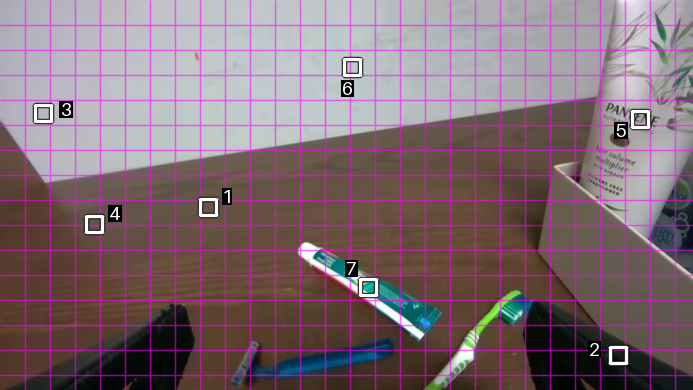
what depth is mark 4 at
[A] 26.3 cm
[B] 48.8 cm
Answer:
B
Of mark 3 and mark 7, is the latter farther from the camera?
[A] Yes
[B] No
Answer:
B
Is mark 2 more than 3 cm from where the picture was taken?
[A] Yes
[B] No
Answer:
A
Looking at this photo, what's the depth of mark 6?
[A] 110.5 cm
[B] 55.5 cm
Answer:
B
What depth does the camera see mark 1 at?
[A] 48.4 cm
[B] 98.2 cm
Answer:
A
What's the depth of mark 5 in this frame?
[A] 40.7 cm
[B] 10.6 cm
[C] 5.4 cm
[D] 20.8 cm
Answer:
D
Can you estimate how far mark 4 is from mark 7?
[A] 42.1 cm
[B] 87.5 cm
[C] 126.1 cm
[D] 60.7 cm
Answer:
A
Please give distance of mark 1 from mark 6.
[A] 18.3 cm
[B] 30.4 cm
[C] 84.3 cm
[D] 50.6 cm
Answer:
B
